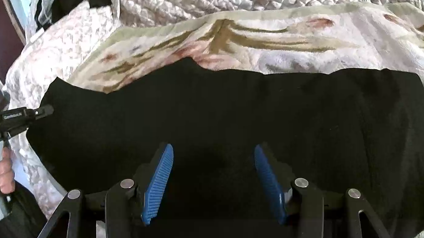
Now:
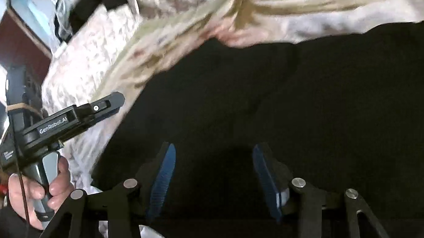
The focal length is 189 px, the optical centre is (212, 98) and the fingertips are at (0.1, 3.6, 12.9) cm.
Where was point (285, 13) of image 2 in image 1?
[259, 46]
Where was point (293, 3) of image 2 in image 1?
[268, 38]
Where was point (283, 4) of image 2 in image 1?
[258, 37]
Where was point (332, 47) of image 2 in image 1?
[299, 82]
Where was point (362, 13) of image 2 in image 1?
[330, 56]
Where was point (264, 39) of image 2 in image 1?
[236, 67]
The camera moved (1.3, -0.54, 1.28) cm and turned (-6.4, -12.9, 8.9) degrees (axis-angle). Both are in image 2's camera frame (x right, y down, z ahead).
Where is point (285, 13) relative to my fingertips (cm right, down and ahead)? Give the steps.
Same point in image 1: (259, 46)
Lens distortion: too large to triangulate
Depth ≈ 24.3 cm
Right of the camera ≈ 10.8 cm
Down from the camera ≈ -12.6 cm
From the fingertips = (right, down, depth) − fingertips = (10.8, -12.6, 24.3) − (0.1, 3.6, 12.9) = (10.7, -16.2, 11.4) cm
If I closed now, would that point be between the fingertips? no
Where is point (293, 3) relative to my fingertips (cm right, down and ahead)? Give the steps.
Same point in image 1: (268, 38)
Lens distortion: too large to triangulate
Depth ≈ 25.1 cm
Right of the camera ≈ 12.8 cm
Down from the camera ≈ -15.0 cm
From the fingertips = (right, down, depth) − fingertips = (12.8, -15.0, 25.1) − (0.1, 3.6, 12.9) = (12.7, -18.6, 12.2) cm
If I closed now, would that point be between the fingertips? no
